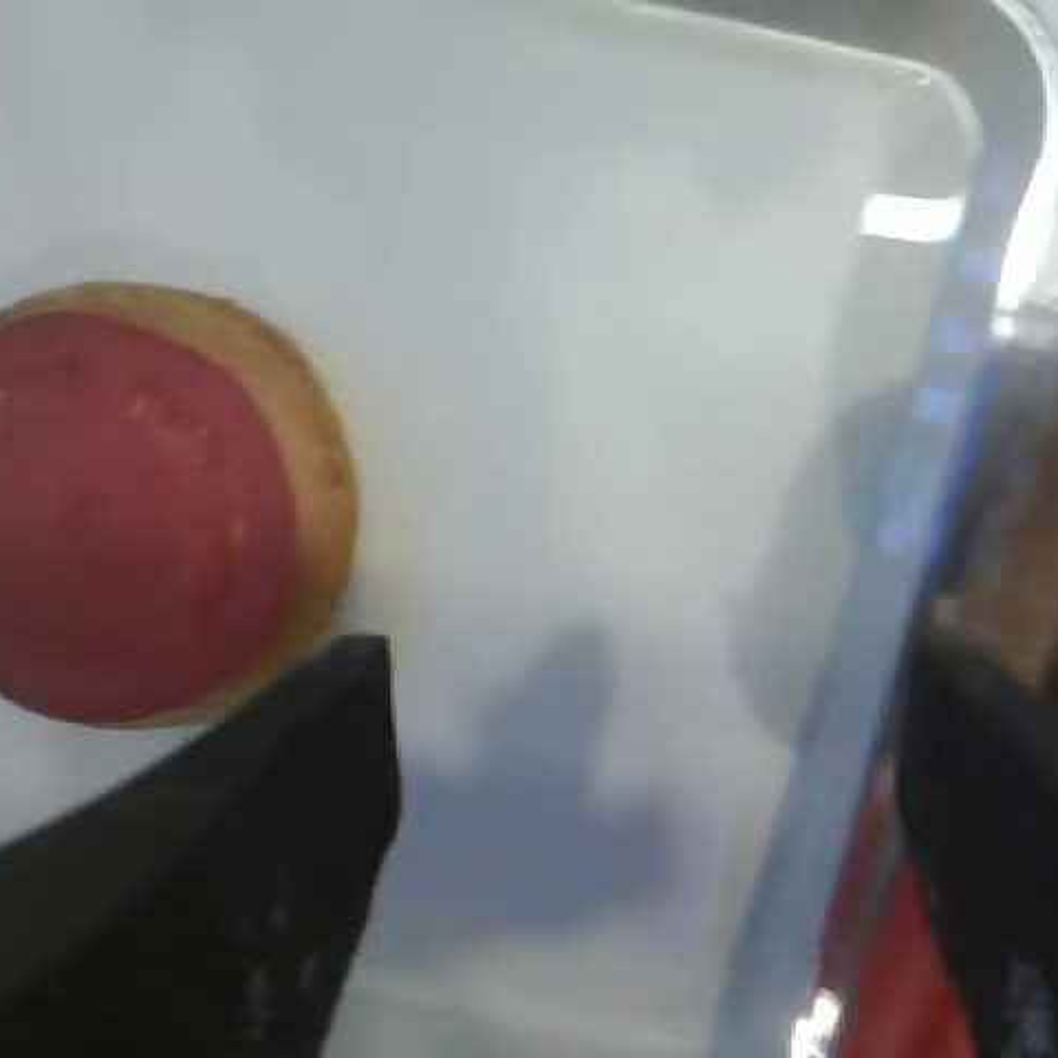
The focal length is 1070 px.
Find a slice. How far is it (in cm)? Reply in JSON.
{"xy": [102, 505], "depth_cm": 22.2}
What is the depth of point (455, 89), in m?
0.24
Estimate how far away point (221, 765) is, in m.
0.09
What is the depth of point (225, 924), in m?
0.08
